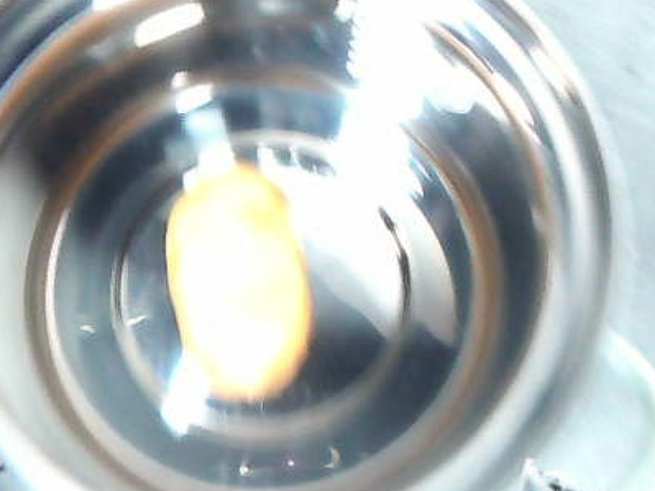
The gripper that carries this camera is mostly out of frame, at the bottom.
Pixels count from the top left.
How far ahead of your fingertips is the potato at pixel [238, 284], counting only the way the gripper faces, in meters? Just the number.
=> 0.133
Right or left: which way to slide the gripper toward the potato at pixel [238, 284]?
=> left
